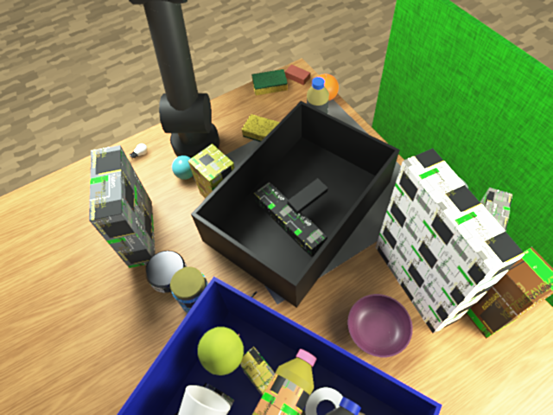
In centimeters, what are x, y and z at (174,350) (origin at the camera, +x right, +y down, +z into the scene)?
(-16.7, 23.4, 70.2)

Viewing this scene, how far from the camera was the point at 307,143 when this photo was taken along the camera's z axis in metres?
1.09

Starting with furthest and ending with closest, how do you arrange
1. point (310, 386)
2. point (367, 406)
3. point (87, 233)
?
point (87, 233) → point (367, 406) → point (310, 386)

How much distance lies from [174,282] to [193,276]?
3.5cm

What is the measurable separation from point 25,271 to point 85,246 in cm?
13.4

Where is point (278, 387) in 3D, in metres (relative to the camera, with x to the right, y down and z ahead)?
(0.003, 0.271, 0.646)

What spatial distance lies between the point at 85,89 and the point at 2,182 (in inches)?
26.50

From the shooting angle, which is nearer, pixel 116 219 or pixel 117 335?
pixel 116 219

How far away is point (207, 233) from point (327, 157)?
367 mm

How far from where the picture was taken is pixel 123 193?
2.628ft

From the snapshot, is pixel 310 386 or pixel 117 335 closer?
pixel 310 386

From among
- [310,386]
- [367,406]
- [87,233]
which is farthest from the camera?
[87,233]

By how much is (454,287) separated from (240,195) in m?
0.50

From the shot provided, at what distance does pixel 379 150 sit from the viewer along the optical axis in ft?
3.12

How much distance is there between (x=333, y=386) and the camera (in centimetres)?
78.9

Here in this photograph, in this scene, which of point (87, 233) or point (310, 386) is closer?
point (310, 386)

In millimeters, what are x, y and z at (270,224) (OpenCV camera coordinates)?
(-15, 38, 974)

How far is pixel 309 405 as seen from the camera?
66.3 cm

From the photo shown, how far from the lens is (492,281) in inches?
25.43

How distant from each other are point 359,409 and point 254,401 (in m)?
0.23

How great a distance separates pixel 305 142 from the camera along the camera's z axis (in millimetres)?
1095

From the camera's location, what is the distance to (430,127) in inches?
57.98

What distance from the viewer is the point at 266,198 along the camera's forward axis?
96.7 cm
